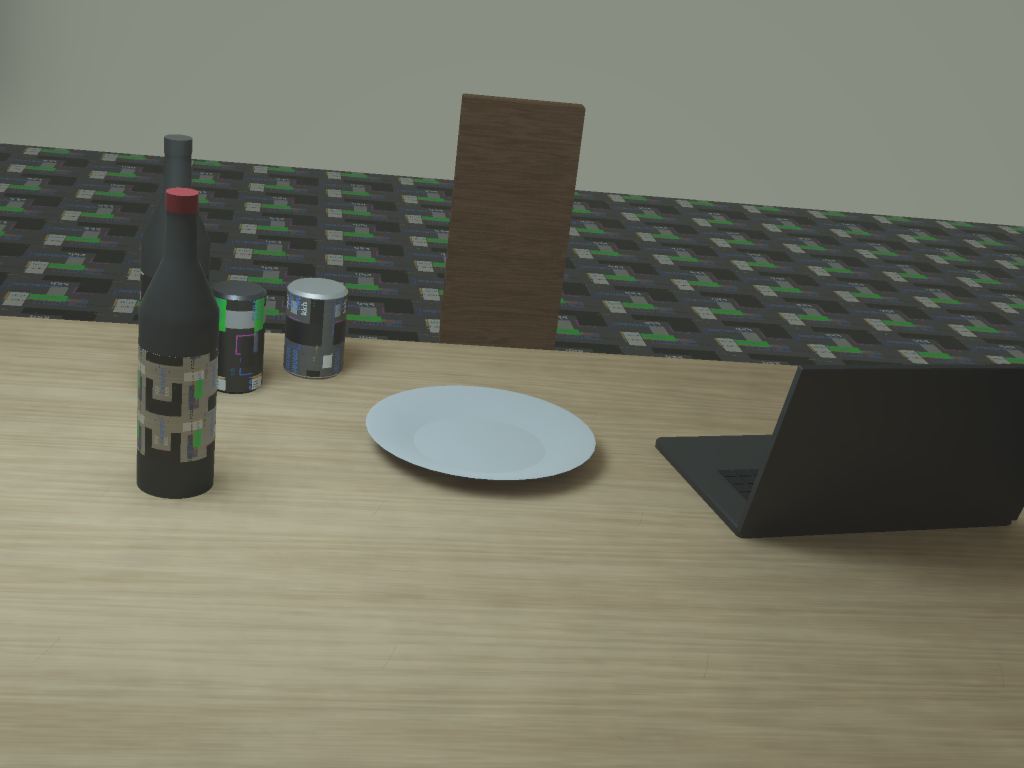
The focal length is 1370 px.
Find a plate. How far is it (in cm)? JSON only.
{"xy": [480, 432], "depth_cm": 158.3}
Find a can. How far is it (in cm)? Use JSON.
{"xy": [315, 328], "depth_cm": 165.8}
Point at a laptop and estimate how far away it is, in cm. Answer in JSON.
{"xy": [870, 453], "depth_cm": 138.2}
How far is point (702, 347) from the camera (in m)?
4.405
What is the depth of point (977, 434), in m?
1.406
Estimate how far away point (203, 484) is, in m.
1.369
